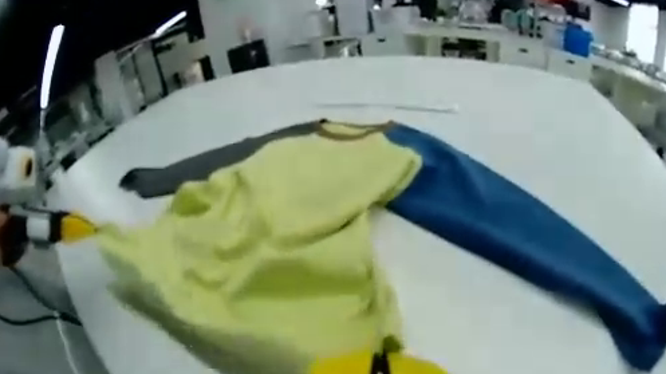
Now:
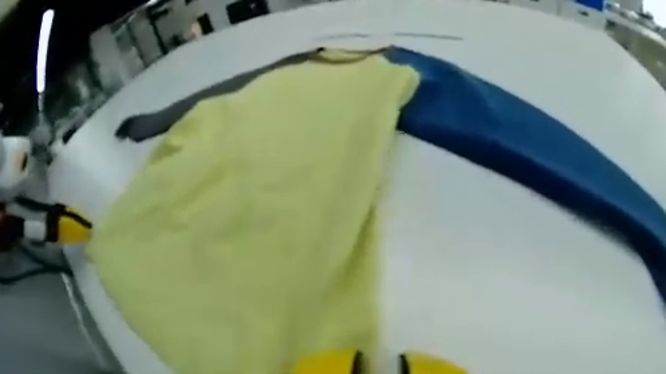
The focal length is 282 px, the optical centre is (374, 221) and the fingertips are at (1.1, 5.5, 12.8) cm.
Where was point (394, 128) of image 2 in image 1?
[390, 208]
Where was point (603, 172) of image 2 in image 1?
[573, 246]
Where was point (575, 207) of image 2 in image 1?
[546, 284]
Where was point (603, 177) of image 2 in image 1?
[575, 253]
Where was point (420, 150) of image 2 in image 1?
[411, 232]
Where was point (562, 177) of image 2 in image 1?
[533, 256]
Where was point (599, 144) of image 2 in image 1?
[575, 219]
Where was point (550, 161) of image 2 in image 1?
[526, 242]
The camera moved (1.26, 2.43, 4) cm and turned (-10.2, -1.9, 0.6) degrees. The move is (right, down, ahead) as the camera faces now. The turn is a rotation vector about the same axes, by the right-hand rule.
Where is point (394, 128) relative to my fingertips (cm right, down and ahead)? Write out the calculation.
Same point in image 1: (390, 208)
Lens distortion: too large to triangulate
Depth by eye ≈ 21.7 cm
Right of the camera ≈ 1.6 cm
Down from the camera ≈ -7.5 cm
From the fingertips = (right, down, depth) - fingertips = (1.6, -7.5, 21.7) - (1.1, 5.5, 12.8) = (0.5, -13.0, 8.9) cm
If I closed now, would that point be between the fingertips? no
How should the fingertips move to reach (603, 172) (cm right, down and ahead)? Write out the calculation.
Same point in image 1: (573, 246)
Lens distortion: too large to triangulate
Depth by eye ≈ 16.6 cm
Right of the camera ≈ 18.2 cm
Down from the camera ≈ -3.9 cm
From the fingertips = (right, down, depth) - fingertips = (18.2, -3.9, 16.6) - (1.1, 5.5, 12.8) = (17.1, -9.4, 3.8) cm
If I closed now, would that point be between the fingertips? no
